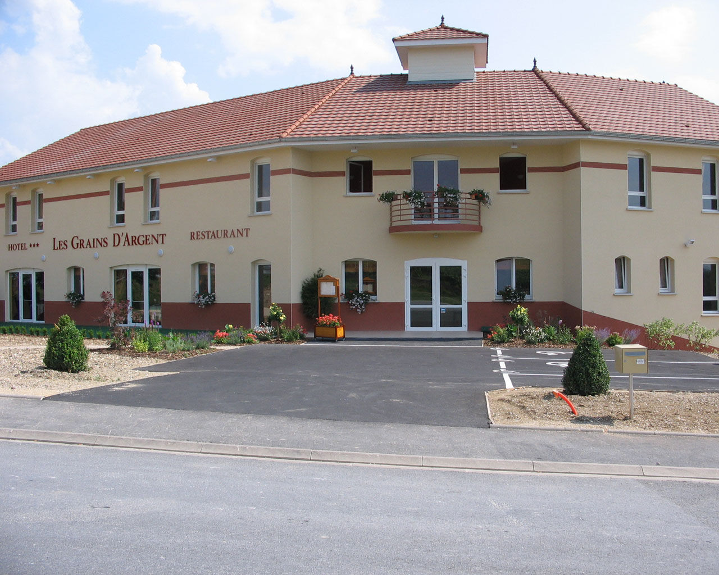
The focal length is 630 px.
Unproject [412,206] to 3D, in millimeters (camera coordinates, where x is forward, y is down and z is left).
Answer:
(20547, -2613, -1721)

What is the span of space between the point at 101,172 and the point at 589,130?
17947 mm

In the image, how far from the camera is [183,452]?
7.80 metres

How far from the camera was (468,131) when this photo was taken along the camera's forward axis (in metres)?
19.6

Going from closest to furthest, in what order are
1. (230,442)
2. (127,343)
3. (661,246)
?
(230,442)
(127,343)
(661,246)

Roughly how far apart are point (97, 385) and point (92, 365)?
91.7 inches

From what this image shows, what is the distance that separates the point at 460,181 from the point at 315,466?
15.4m

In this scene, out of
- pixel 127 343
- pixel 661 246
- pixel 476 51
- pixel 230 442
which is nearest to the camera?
pixel 230 442

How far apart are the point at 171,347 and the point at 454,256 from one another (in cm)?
966

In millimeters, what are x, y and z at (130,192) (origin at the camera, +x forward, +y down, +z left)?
(24250, -3621, 8758)

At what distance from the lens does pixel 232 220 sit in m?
21.6

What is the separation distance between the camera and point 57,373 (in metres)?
12.5

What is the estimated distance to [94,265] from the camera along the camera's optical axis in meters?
25.1

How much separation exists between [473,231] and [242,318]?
822cm

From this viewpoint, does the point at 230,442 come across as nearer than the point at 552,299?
Yes

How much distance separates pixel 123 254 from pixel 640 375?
18878 millimetres

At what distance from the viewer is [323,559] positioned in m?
4.46

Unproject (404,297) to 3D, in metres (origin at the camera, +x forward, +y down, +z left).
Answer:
(21.05, 0.33, -1.48)

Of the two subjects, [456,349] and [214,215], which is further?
[214,215]

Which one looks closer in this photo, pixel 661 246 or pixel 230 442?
pixel 230 442

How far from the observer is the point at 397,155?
2109 cm

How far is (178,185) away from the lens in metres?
22.9

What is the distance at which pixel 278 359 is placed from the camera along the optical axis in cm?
1523
